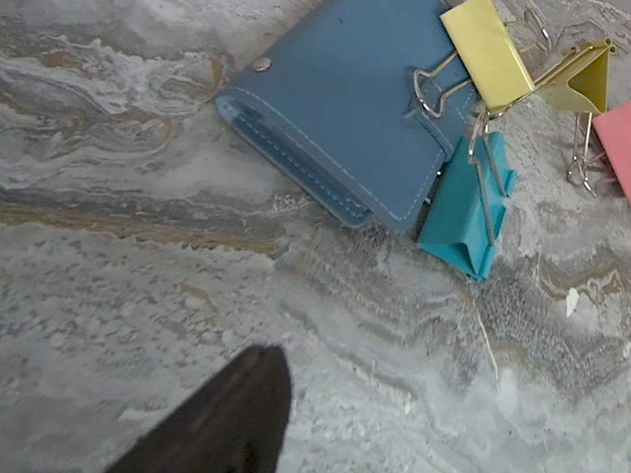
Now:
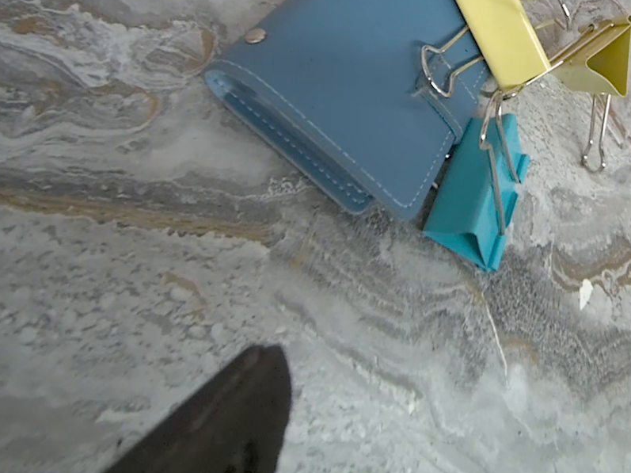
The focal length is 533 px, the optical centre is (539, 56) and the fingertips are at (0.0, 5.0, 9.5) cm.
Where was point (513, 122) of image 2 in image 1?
[500, 140]
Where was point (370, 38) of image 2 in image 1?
[367, 64]
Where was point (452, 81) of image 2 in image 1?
[443, 102]
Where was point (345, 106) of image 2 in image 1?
[344, 127]
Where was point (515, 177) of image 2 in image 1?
[503, 192]
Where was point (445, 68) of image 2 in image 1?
[436, 91]
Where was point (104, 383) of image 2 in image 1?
[125, 384]
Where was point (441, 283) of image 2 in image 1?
[434, 292]
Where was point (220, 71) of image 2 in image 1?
[229, 97]
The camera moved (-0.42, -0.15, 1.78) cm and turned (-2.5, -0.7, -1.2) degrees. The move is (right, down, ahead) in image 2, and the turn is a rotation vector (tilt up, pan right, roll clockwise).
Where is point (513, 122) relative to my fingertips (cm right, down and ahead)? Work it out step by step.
Match in image 1: (500, 140)
Lens distortion: small
Without the rotation = (500, 140) rotated by (2.5, 0.7, 1.2) degrees = (505, 115)
Shift in x = 505 - 513 = -8 px, too small to triangulate
Depth ≈ 22.0 cm
Right of the camera = (x - centre x) × depth / focal length = (513 - 539) × 22.0 / 533 = -1.1 cm
Down from the camera = (y - centre y) × depth / focal length = (122 - 56) × 22.0 / 533 = 2.7 cm
From the fingertips = (right, down, depth) - fingertips = (-1.1, 2.7, 22.0) - (0.0, 5.0, 9.5) = (-1.1, -2.3, 12.5) cm
Between the fingers? no
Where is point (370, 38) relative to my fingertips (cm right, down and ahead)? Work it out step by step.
Match in image 1: (367, 64)
Lens distortion: small
Without the rotation = (367, 64) rotated by (2.5, 0.7, 1.2) degrees = (374, 37)
Shift in x = 374 - 370 = 4 px, too small to triangulate
Depth ≈ 19.7 cm
Right of the camera = (x - centre x) × depth / focal length = (370 - 539) × 19.7 / 533 = -6.2 cm
Down from the camera = (y - centre y) × depth / focal length = (38 - 56) × 19.7 / 533 = -0.7 cm
From the fingertips = (right, down, depth) - fingertips = (-6.2, -0.7, 19.7) - (0.0, 5.0, 9.5) = (-6.2, -5.7, 10.2) cm
Between the fingers? no
